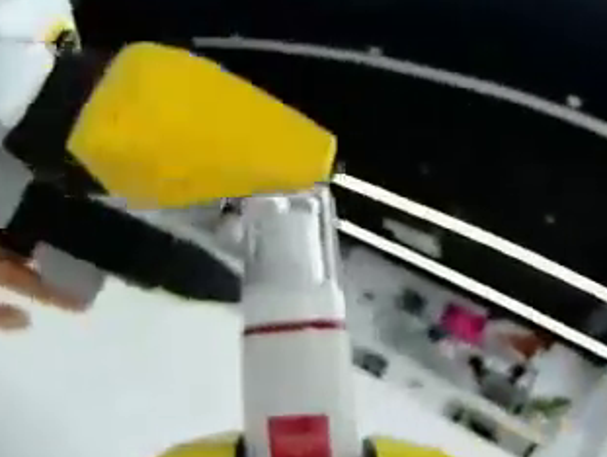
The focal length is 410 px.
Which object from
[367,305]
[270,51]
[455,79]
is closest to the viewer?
[455,79]

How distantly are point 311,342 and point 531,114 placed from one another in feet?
10.544

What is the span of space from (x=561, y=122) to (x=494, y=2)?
40.27 inches

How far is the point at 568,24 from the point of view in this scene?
185.3 cm

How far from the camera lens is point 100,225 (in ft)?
0.541

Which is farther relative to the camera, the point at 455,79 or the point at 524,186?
the point at 524,186

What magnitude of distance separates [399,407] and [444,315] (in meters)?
4.224

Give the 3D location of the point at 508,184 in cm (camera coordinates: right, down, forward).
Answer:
(191.6, -43.9, 355.2)

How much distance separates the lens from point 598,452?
1.740 meters

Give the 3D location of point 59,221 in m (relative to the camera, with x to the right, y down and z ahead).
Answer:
(-0.103, -0.005, 0.154)

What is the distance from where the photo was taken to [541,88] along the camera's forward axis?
241.6cm

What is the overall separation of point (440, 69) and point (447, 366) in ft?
10.405

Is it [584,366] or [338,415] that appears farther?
[584,366]

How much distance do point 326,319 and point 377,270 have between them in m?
5.053

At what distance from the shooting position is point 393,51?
311.1 cm

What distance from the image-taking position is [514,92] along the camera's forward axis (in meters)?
2.469

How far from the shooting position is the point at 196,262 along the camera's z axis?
0.189 meters

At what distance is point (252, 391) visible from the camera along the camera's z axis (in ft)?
0.324

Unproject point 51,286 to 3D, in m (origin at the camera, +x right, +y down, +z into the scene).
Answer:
(-0.109, 0.023, 0.155)

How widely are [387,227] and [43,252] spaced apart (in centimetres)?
518.8

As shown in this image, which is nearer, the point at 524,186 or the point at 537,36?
the point at 537,36

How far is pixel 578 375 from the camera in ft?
12.811

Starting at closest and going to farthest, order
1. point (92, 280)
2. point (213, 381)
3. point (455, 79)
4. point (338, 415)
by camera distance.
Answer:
point (338, 415) < point (92, 280) < point (213, 381) < point (455, 79)
